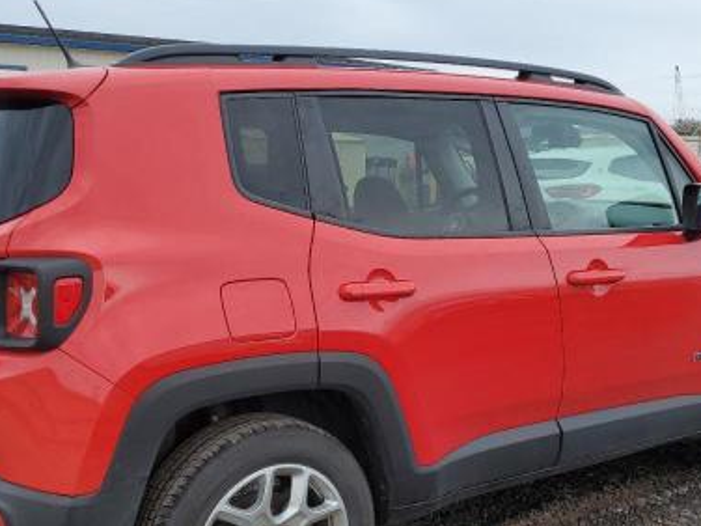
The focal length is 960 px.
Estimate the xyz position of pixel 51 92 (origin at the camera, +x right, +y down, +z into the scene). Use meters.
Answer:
(-0.81, -0.46, 2.66)

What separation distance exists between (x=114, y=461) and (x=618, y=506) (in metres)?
2.43

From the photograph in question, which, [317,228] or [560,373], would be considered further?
[560,373]

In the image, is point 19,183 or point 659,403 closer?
point 19,183

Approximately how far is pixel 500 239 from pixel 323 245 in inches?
29.0

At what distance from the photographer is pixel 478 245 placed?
3210mm

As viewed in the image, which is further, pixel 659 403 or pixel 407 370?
pixel 659 403

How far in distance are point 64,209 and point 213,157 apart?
0.45 m

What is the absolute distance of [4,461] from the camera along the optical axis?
249 centimetres

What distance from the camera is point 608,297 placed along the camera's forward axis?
3.50 metres

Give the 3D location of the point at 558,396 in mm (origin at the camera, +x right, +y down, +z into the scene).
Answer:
(747, 479, 3408)

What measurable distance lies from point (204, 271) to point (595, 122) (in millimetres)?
1934

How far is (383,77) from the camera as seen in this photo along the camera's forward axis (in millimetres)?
3213

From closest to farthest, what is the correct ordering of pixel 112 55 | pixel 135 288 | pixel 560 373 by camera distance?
pixel 135 288
pixel 560 373
pixel 112 55

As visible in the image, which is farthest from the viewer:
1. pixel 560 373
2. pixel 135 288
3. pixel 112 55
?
pixel 112 55

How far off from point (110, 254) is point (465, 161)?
135 cm

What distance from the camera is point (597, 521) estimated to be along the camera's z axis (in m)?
3.90

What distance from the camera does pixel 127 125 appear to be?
2659mm

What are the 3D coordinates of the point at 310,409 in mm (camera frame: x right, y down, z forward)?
(-126, 462, 3003)

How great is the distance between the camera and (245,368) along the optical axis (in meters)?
2.64

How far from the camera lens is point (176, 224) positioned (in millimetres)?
2635

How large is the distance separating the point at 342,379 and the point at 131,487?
0.67 m

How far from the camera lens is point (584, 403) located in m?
3.51
